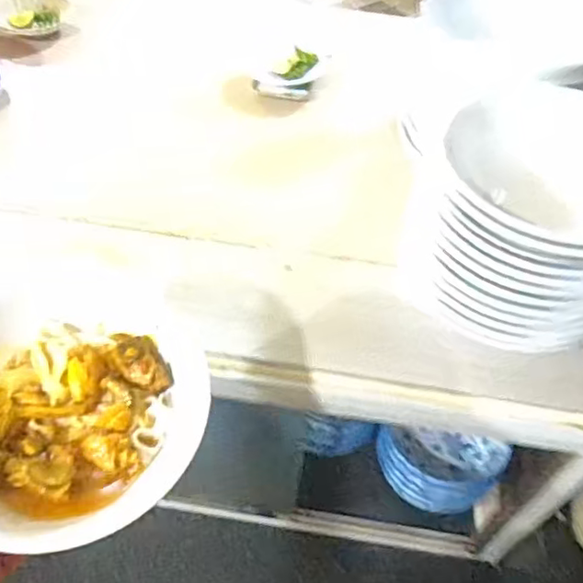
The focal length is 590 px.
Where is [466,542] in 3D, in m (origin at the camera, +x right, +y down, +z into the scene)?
(0.250, 0.359, 0.848)

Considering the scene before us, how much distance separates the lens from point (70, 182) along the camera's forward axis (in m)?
0.75

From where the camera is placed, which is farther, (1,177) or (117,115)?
(117,115)

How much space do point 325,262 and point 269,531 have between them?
1.417 feet

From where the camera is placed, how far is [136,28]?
99.0cm

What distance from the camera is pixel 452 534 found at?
0.86m

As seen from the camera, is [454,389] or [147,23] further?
[147,23]

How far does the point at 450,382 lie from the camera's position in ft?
1.93

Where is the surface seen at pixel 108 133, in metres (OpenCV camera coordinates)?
(-0.257, -0.222, 0.834)

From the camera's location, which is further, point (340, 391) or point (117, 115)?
point (117, 115)

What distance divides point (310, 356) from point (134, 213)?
28.4 cm

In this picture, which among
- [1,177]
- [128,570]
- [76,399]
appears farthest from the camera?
[128,570]

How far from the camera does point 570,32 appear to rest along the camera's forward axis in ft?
2.10

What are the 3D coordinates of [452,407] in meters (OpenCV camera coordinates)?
(0.160, 0.116, 0.590)

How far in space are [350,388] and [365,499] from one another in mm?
355

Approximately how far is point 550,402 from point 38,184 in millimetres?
633

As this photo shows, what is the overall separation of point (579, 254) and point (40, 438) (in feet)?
1.39

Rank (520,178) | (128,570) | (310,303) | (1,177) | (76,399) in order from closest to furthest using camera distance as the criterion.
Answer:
(76,399), (520,178), (310,303), (1,177), (128,570)

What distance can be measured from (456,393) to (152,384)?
307 mm

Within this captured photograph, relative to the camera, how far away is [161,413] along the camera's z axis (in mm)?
432

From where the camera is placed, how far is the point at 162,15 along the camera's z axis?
3.335 feet

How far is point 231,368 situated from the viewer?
57.4cm

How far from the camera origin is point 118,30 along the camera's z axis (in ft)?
3.22
